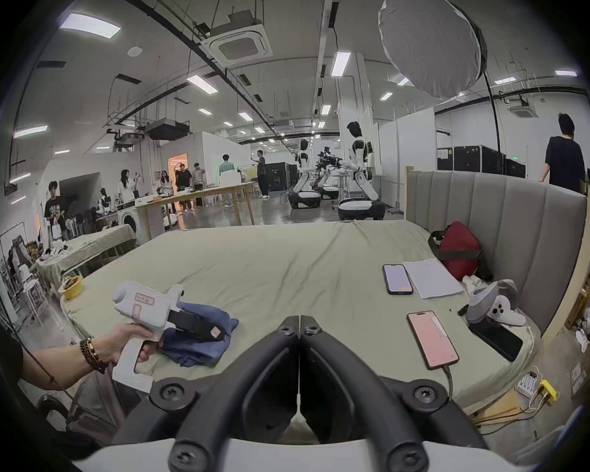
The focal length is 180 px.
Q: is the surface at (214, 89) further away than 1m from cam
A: yes
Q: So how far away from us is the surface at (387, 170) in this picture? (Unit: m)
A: 3.38m or so.
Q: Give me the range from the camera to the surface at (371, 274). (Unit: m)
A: Maybe 0.57m.
